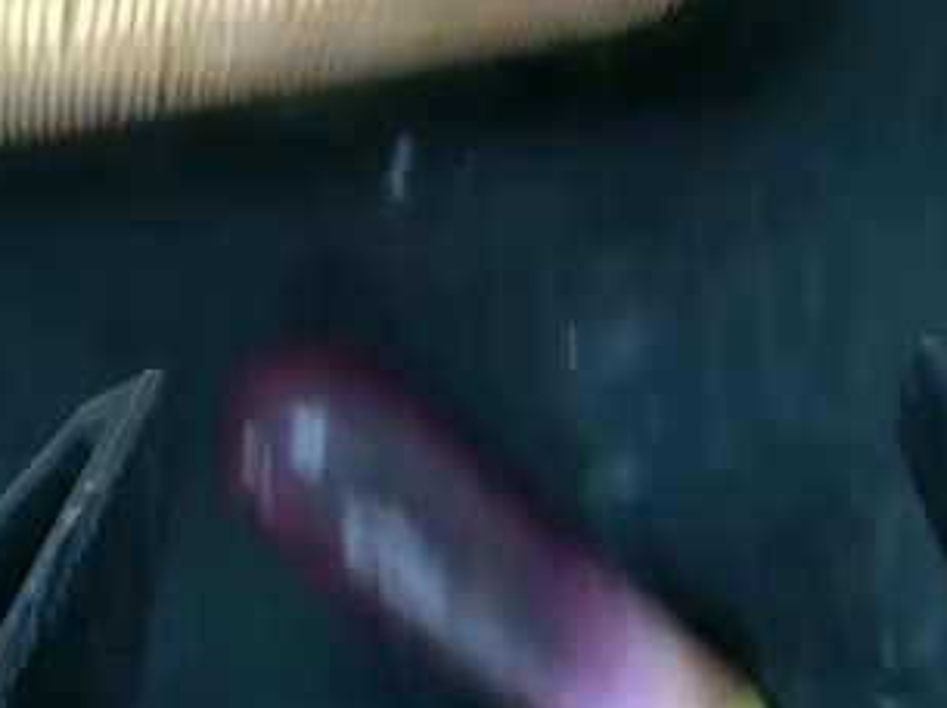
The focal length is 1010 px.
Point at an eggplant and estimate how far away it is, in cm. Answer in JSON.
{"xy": [358, 482], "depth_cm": 20.1}
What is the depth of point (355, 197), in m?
0.229
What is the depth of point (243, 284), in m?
0.227
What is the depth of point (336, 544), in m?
0.205
